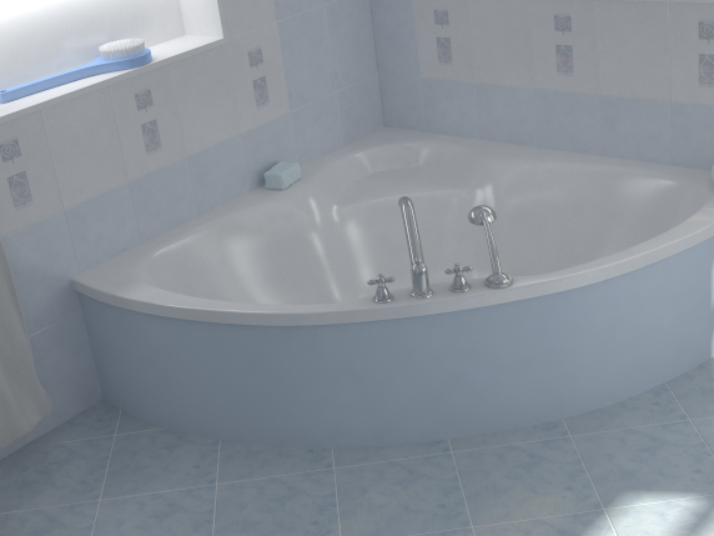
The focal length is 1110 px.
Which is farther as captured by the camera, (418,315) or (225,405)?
(225,405)

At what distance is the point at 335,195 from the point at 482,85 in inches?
26.4

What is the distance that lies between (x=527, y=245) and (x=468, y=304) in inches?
36.4

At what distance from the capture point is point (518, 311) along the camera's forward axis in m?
3.04

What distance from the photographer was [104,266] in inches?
137

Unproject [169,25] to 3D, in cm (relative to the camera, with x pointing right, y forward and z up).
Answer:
(-65, 376, 83)

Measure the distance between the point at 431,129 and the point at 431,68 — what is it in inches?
9.7

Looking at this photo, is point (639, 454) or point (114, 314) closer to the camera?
point (639, 454)

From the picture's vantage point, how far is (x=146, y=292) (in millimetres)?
3254

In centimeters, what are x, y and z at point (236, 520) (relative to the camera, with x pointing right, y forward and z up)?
(-32, 295, -67)

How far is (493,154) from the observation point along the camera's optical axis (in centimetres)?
398

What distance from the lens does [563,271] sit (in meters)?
3.05

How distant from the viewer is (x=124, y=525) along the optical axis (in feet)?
9.80

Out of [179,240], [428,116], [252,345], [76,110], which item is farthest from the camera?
[428,116]

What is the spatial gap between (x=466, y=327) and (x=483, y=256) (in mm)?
911

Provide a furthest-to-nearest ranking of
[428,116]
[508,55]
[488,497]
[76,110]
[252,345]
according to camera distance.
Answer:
[428,116] > [508,55] > [76,110] > [252,345] > [488,497]

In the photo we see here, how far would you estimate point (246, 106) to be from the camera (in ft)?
12.6

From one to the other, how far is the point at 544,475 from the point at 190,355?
3.46 feet

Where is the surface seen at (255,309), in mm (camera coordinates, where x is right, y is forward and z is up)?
(-283, 3069, -114)

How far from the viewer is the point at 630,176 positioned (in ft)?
12.1

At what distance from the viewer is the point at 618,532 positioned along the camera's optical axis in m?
2.74

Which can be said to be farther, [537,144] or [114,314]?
[537,144]

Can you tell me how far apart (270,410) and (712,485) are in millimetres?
1203
